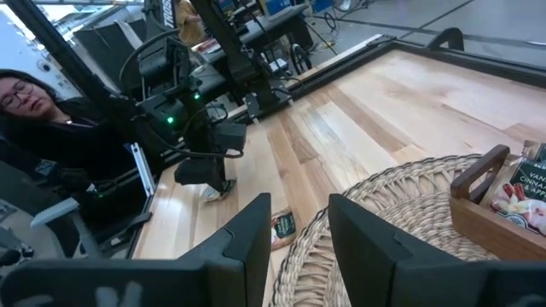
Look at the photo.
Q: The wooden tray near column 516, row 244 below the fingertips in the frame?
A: yes
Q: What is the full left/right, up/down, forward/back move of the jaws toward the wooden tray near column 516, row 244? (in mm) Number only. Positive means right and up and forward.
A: +184, -88, +85
